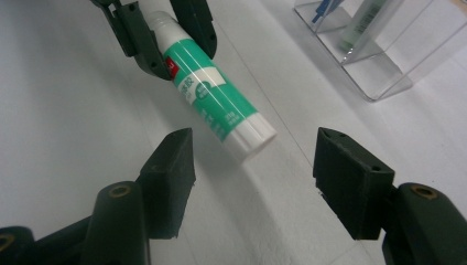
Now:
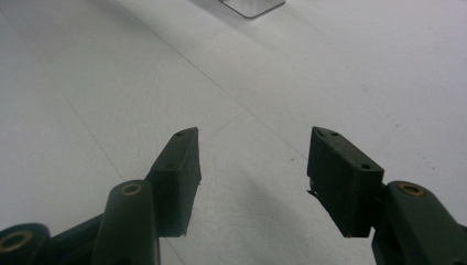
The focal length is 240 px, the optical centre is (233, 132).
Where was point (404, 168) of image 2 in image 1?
out of view
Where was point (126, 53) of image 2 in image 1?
hidden
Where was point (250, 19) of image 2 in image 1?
[371, 100]
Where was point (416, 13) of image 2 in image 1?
out of view
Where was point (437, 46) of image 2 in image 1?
out of view
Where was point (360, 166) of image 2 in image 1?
on the gripper
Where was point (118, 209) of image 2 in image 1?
on the gripper
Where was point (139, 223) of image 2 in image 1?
on the gripper
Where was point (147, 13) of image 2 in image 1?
[255, 58]
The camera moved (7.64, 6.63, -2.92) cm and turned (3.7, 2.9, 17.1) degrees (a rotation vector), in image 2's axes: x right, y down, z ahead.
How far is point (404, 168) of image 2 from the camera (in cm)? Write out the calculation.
Same point in image 1: out of view, so can't triangulate
Estimated depth: about 15.2 cm
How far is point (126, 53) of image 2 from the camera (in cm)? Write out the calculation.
Same point in image 1: hidden, so can't triangulate
Estimated depth: about 20.1 cm
